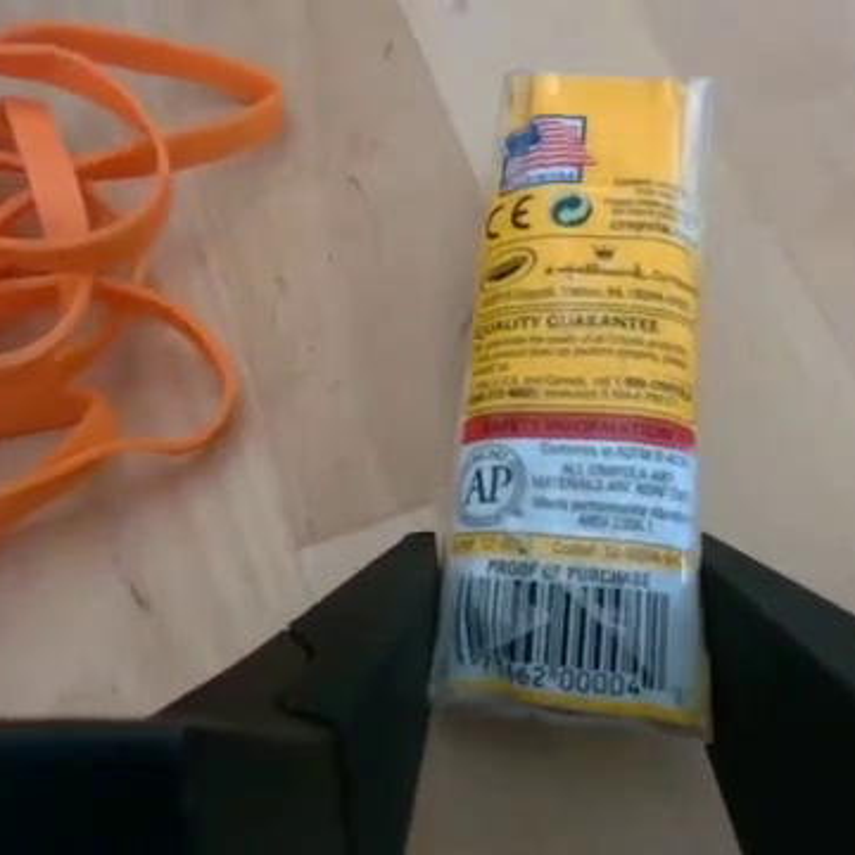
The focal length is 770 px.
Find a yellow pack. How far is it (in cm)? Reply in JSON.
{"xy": [580, 378], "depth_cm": 9.2}
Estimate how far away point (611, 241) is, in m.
0.099
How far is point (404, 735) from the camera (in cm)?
8.0
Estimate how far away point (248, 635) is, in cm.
10.6
